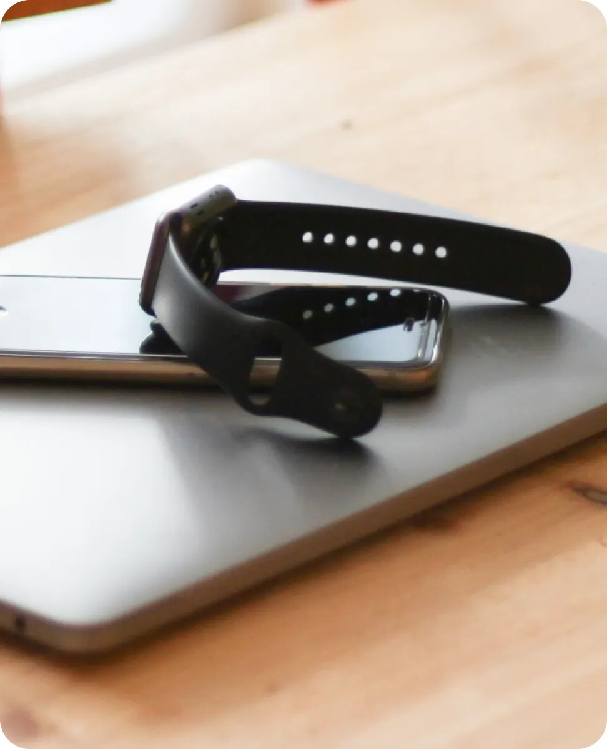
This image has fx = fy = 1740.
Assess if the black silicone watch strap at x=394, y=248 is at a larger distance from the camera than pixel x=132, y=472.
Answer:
yes
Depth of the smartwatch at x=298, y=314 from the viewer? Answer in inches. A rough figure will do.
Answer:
roughly 20 inches
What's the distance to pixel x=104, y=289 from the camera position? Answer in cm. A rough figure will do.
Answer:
roughly 52 centimeters
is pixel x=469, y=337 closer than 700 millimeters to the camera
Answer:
yes
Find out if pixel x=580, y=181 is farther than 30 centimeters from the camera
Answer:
yes
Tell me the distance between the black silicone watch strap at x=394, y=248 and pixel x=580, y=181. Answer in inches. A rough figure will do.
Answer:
roughly 6 inches
